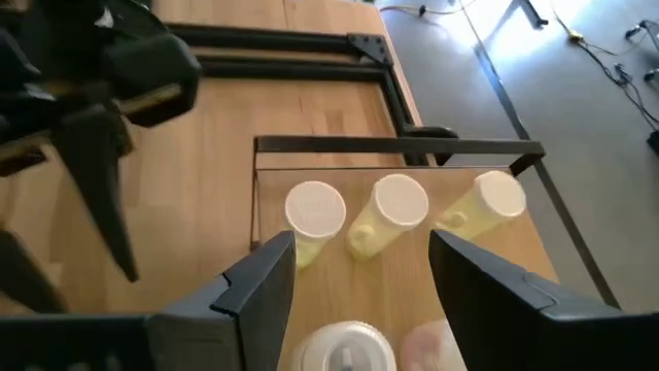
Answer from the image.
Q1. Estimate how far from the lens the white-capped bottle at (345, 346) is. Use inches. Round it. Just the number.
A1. 5

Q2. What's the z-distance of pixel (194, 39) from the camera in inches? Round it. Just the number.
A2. 17

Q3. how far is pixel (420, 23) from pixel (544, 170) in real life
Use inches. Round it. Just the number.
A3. 47

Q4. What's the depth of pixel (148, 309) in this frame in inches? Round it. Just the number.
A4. 11

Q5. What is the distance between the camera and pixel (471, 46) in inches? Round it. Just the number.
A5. 85

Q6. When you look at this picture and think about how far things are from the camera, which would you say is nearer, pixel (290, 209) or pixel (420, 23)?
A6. pixel (290, 209)

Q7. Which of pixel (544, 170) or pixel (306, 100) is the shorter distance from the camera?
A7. pixel (306, 100)

